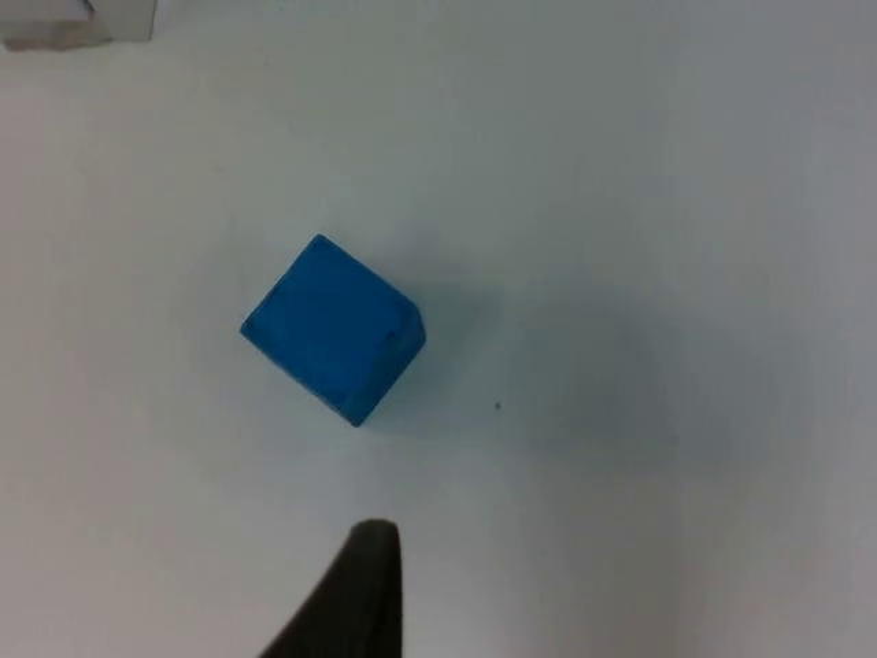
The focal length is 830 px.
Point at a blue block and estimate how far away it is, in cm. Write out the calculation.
Location: (330, 322)
Edges: (298, 379), (378, 277)
Apparent span = √((378 − 298)² + (379 − 277)²) = 130 px
Physical span ≈ 4.9 cm
Depth = focal length × physical span ÷ apparent span = 830 × 4.9 ÷ 130 = 31.3 cm
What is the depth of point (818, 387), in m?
0.350
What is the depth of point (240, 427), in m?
0.364
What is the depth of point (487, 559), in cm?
34.2
